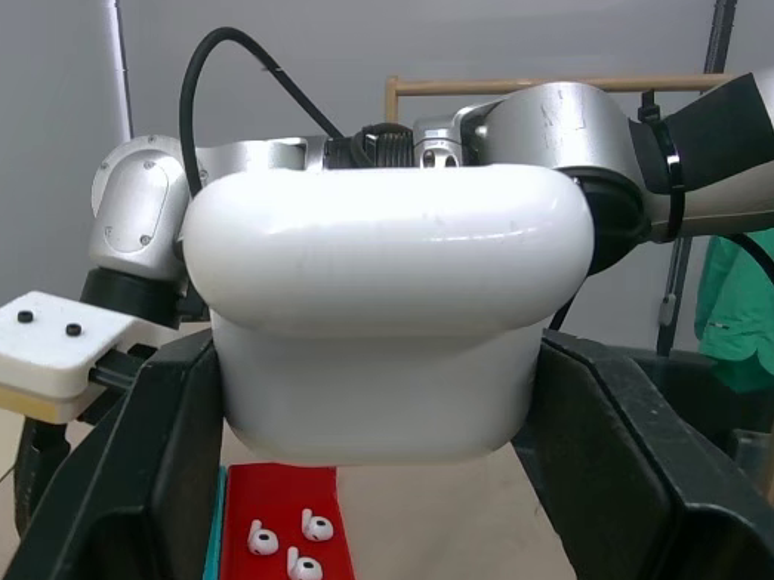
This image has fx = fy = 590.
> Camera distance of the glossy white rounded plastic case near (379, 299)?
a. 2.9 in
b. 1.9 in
a
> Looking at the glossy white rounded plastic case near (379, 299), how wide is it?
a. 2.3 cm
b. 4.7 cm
b
